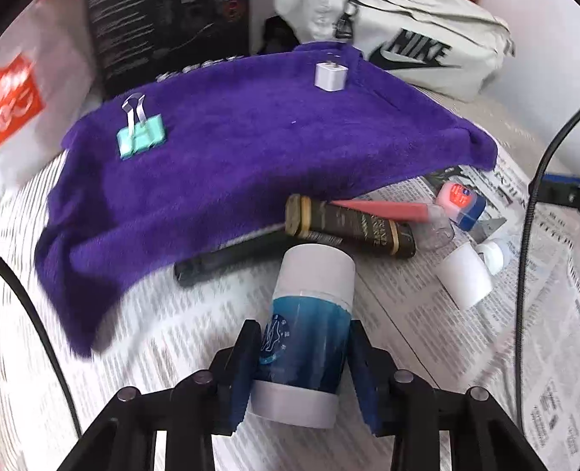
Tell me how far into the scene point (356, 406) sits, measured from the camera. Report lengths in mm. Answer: 101mm
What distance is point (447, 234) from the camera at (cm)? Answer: 15.1cm
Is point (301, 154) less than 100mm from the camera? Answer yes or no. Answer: no
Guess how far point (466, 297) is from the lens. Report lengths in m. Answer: 0.118m
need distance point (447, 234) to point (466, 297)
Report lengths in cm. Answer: 4.9cm
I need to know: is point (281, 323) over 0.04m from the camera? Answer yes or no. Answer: yes
